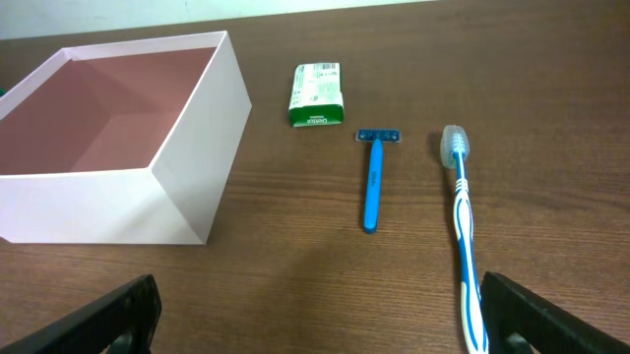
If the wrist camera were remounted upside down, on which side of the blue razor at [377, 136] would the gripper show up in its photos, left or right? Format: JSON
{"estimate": "right"}
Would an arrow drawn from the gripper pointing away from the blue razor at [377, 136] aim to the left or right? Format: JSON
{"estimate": "left"}
